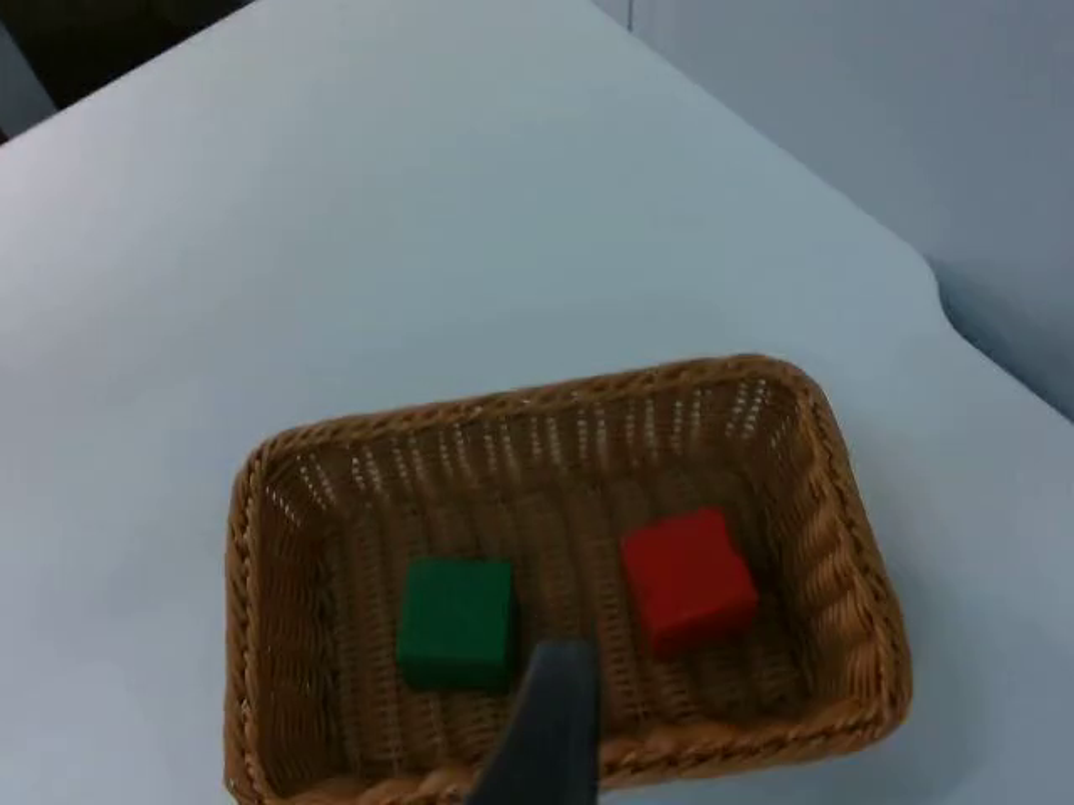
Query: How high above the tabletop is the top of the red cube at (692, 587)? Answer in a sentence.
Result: It reaches 6.2 cm.
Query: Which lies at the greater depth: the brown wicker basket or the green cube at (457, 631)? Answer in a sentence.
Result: I'd go with the brown wicker basket.
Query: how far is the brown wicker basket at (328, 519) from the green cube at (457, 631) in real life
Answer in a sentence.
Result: It comes to 11.8 cm.
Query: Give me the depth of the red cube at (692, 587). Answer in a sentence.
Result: The camera is 45.7 cm from the red cube at (692, 587).
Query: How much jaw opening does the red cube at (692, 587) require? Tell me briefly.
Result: Best guess: 5.2 cm.
